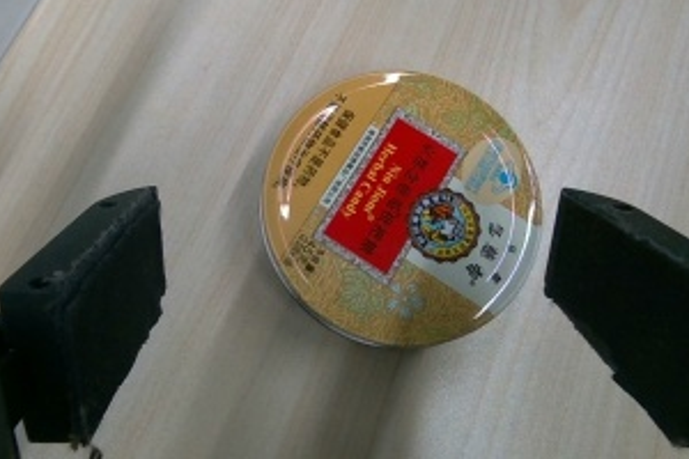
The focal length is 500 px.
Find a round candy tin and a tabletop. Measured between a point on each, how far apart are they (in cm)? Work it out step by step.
Round candy tin: at (400, 207), depth ≈ 12.3 cm
Tabletop: at (559, 12), depth ≈ 16.8 cm
Gap across the image ≈ 8.9 cm
Depth gap = 16.8 − 12.3 = 4.5 cm
Straight-line distance = √(gap across the image² + depth gap²) = √(8.9² + 4.5²) = 10.0 cm
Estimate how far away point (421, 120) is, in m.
0.13
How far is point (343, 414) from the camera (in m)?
0.13
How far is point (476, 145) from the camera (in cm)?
12.8
